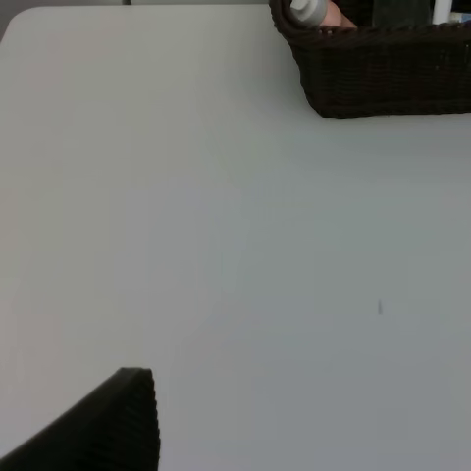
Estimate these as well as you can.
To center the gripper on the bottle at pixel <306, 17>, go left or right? Left, I think.
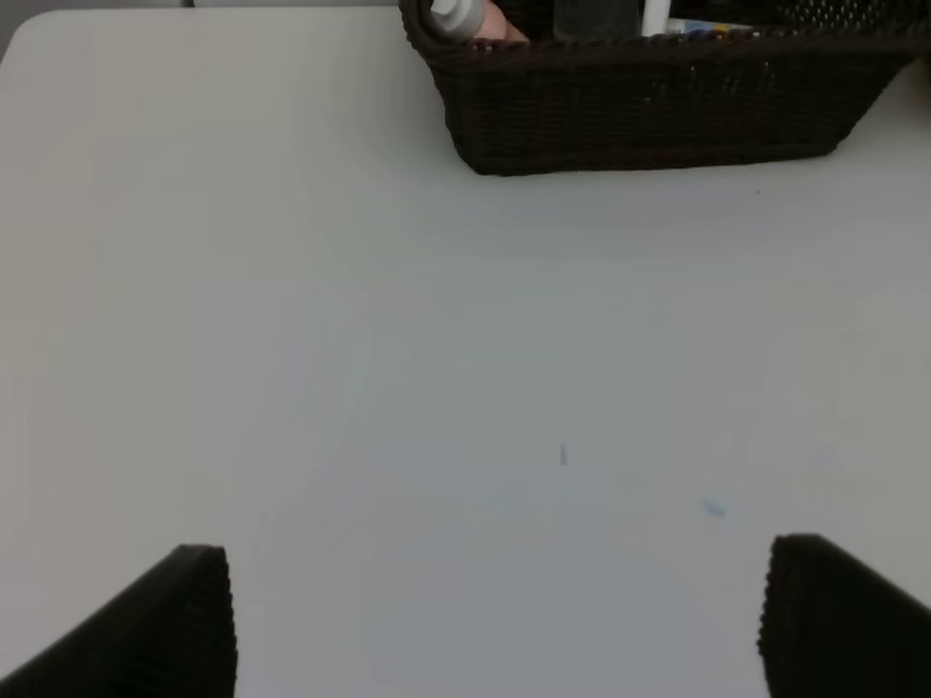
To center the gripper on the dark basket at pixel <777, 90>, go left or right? Right, I think.
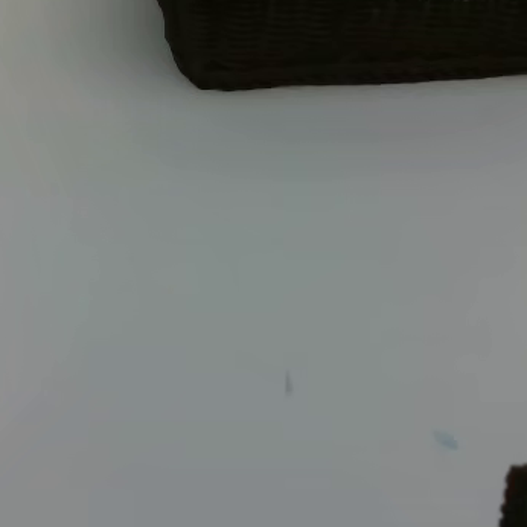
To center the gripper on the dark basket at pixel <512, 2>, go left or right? Right, I think.
